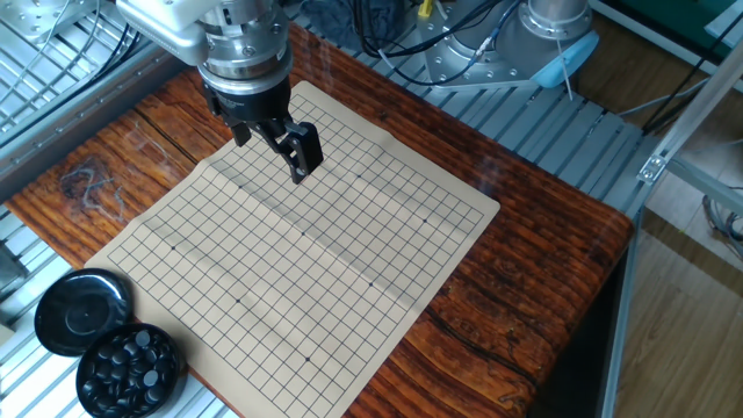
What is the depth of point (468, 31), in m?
0.970
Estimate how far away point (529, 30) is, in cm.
84.2
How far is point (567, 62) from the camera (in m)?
0.852
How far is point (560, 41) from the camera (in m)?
0.833
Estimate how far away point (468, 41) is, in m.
0.986
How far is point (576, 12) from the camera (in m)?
0.792
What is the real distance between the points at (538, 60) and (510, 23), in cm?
8.0
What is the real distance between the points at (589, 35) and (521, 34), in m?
0.103
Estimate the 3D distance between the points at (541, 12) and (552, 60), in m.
0.085
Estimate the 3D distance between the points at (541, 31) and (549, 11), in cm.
3.9
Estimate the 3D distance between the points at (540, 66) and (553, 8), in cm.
10.8
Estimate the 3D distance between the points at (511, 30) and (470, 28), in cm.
9.1
